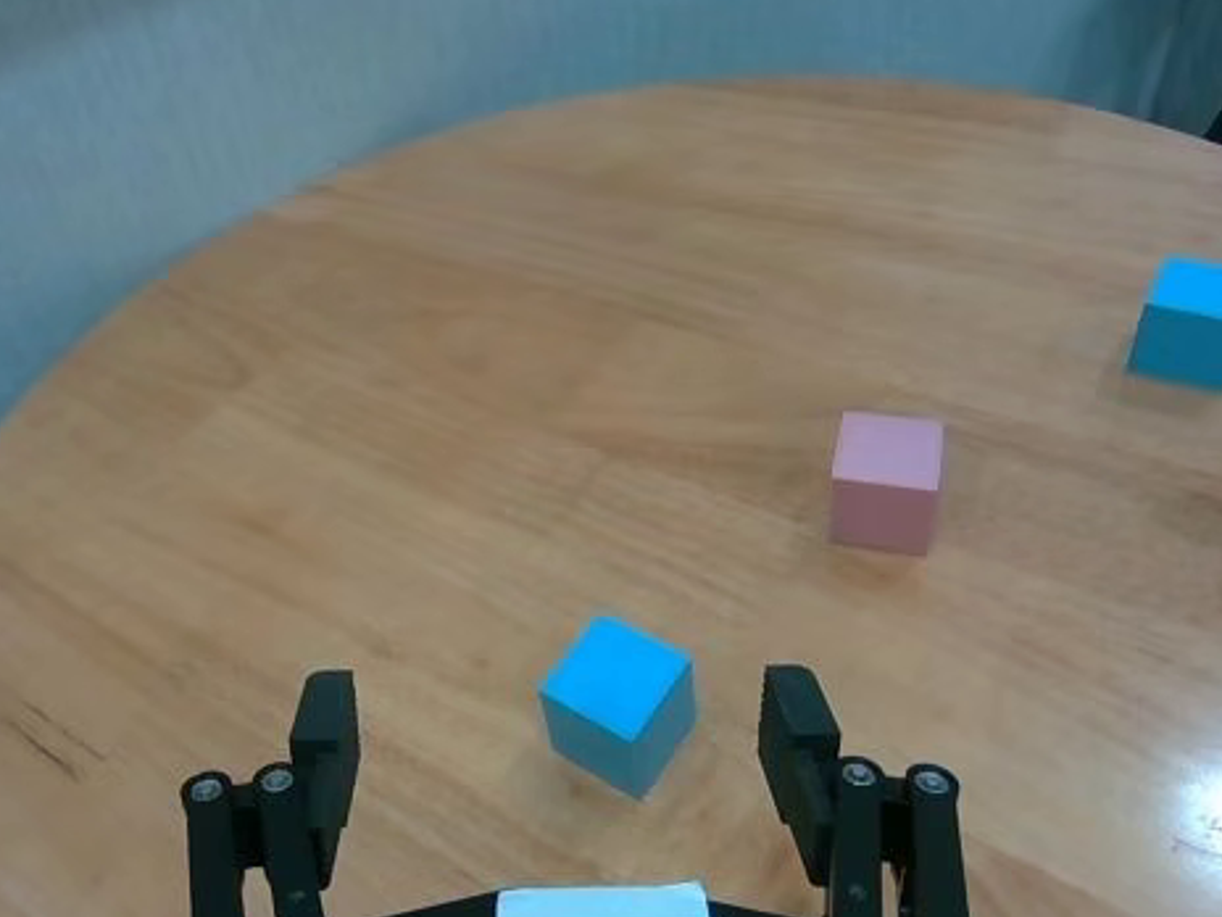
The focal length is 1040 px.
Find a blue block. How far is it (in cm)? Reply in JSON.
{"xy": [620, 710], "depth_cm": 26.4}
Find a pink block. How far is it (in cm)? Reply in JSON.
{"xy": [888, 457], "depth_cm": 31.2}
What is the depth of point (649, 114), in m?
0.563
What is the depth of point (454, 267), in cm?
48.6
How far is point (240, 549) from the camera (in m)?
0.373
